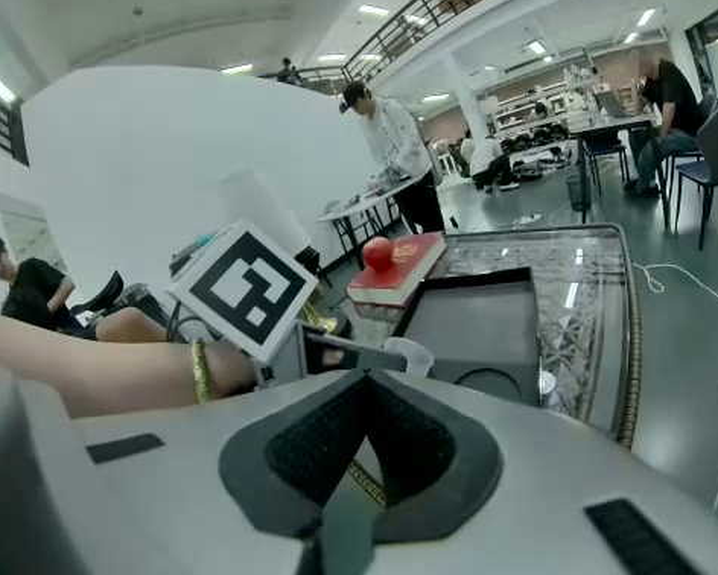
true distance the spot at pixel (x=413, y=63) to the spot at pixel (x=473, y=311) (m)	4.92
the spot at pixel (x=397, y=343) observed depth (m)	0.28
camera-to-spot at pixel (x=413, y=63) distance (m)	2.97
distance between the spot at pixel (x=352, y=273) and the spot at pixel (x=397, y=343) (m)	2.34
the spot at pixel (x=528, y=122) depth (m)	2.64
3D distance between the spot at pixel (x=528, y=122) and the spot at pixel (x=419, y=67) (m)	2.17
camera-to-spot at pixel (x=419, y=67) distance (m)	2.96
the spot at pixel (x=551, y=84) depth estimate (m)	2.28
